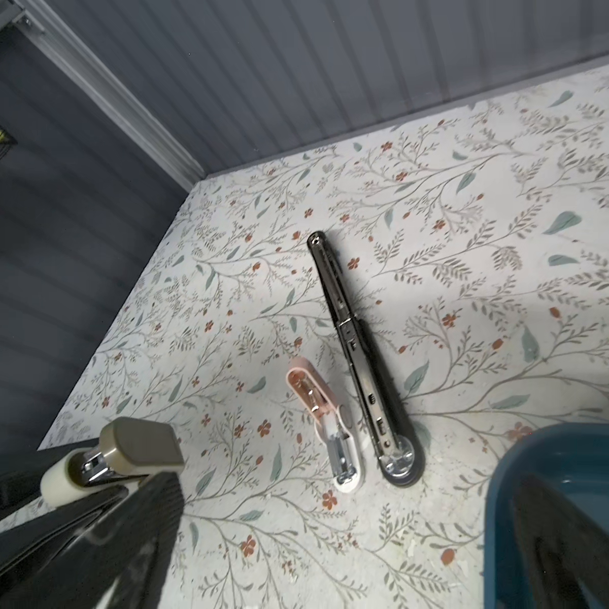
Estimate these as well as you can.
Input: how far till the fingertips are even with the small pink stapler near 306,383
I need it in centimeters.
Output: 17.7 centimeters
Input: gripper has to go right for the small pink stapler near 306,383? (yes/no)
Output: no
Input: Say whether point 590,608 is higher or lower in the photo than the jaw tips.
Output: lower
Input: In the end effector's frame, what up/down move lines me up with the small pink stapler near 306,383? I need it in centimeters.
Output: 11.4 centimeters down
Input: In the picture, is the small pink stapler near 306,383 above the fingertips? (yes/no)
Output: yes
